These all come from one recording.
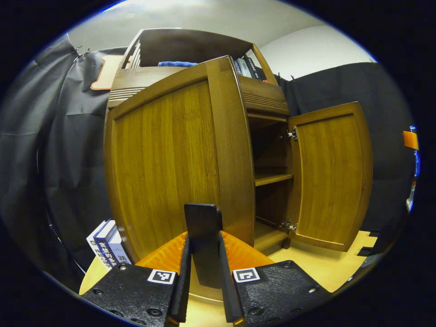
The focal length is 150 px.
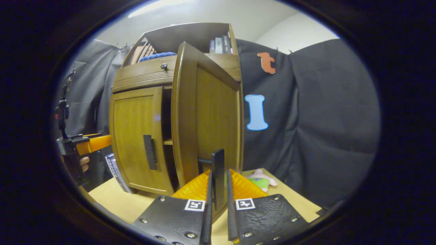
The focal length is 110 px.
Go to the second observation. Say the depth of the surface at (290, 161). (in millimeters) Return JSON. {"estimate_mm": 970}
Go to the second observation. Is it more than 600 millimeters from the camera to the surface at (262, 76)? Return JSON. {"estimate": true}
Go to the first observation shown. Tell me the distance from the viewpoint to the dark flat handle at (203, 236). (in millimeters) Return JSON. {"estimate_mm": 107}
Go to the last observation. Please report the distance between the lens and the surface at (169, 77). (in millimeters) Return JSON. {"estimate_mm": 315}
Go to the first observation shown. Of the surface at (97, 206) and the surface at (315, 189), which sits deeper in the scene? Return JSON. {"estimate": "surface at (97, 206)"}
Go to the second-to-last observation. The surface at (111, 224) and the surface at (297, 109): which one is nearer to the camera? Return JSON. {"estimate": "surface at (111, 224)"}
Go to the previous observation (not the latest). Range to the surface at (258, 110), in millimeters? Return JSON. {"estimate_mm": 394}
